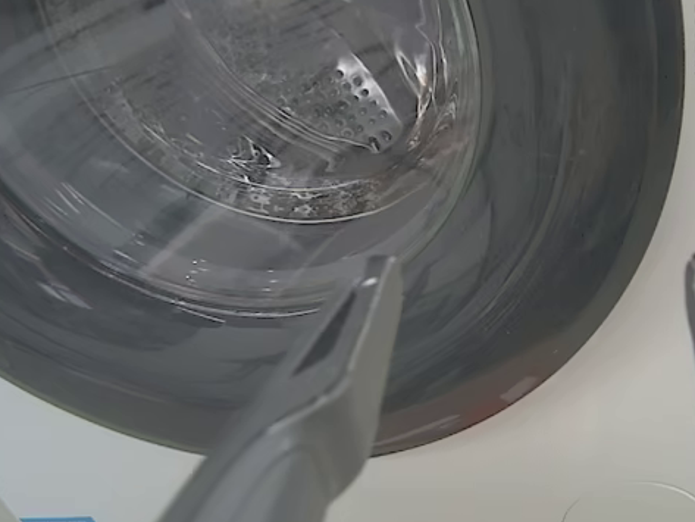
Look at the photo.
From where the picture was taken, point <160, 34> is about 18.2 inches away.
Comparing how far point <445, 116> and point <66, 199> are from the camera, the farther is point <66, 199>.
From the lens, point <623, 233> is about 14.6 inches away.
From the lens, point <210, 377> is about 19.6 inches away.
The camera is separated from point <12, 356> by 21.0 inches.
As the crow flies, point <210, 377> to point <445, 116> is 8.8 inches.
Relative to the camera, point <504, 446> sits at a depth of 19.8 inches.
